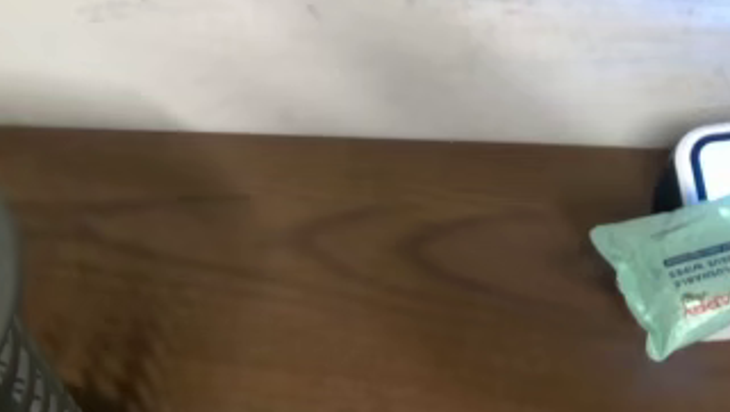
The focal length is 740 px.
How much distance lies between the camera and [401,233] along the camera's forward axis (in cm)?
57.8

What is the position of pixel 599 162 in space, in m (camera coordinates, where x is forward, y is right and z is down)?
(0.606, 0.178, -0.032)

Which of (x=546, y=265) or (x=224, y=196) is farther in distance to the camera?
(x=224, y=196)

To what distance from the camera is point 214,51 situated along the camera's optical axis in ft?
1.860

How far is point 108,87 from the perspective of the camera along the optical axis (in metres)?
0.614

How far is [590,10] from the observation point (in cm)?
50.9

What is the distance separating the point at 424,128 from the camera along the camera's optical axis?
2.028ft

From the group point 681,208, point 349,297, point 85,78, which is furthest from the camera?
point 85,78

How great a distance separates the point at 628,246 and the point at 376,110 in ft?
0.771

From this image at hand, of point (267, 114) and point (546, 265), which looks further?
point (267, 114)

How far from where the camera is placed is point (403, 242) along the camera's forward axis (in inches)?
22.63

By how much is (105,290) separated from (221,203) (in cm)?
11.7

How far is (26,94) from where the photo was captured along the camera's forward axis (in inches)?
24.82

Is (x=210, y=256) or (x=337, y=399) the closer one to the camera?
(x=337, y=399)

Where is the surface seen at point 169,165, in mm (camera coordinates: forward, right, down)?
(628, -170, -36)

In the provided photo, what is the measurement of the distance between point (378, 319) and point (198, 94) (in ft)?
0.785

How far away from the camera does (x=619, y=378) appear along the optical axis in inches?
20.09

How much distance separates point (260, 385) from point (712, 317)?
0.283 meters

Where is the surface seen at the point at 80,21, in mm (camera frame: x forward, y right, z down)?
(551, -219, -142)

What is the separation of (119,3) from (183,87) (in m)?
0.093

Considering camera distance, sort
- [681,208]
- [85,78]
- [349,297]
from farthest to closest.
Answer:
[85,78] > [349,297] > [681,208]

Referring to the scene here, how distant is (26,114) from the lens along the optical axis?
65.5 cm

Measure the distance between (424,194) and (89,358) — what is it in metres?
0.288
